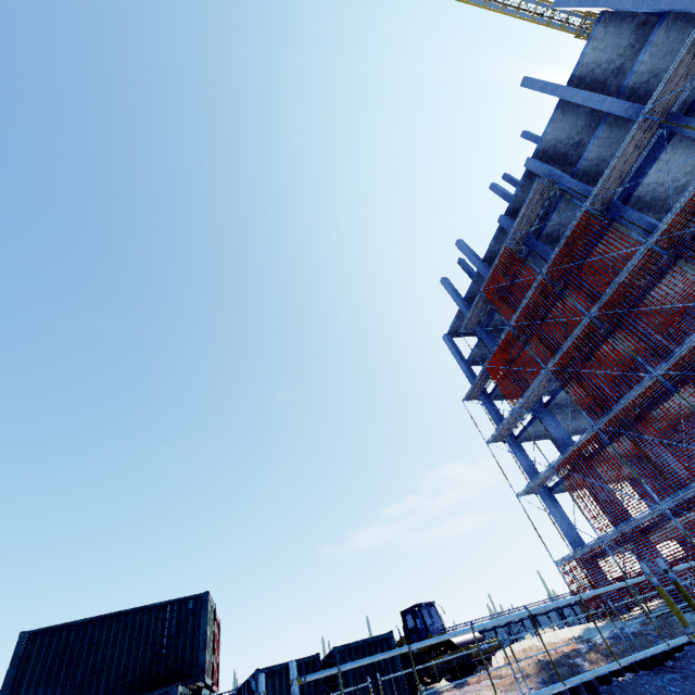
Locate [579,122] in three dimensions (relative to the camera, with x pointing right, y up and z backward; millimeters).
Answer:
(15106, 14681, -22641)

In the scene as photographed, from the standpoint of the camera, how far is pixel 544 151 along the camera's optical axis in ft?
77.0

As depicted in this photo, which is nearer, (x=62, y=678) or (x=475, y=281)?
(x=62, y=678)

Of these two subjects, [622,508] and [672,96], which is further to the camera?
[622,508]

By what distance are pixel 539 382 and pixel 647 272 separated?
8395 millimetres

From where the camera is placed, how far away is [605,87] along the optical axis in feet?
70.6

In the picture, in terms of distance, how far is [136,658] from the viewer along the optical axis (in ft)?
39.2

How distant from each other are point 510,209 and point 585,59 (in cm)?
878

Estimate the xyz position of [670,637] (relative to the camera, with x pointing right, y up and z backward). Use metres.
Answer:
(11.23, -10.10, -12.08)

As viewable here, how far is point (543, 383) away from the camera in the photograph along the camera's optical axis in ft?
70.9

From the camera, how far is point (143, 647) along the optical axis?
479 inches

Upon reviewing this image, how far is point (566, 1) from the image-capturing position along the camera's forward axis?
20.7 m

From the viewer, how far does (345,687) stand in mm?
12508

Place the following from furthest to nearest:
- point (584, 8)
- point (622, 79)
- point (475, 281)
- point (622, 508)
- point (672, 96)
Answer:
point (475, 281)
point (622, 79)
point (584, 8)
point (622, 508)
point (672, 96)

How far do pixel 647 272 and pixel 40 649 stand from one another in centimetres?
2735

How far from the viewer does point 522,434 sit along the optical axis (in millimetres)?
25422

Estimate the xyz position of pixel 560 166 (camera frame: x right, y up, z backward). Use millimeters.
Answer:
(15064, 12764, -24531)

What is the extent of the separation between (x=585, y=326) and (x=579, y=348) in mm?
1194

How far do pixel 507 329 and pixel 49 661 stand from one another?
87.4ft

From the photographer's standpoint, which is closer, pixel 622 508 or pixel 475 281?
pixel 622 508

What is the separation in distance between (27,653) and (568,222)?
33420mm

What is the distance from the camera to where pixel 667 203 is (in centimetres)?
1864

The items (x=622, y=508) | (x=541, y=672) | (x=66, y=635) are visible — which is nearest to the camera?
(x=541, y=672)
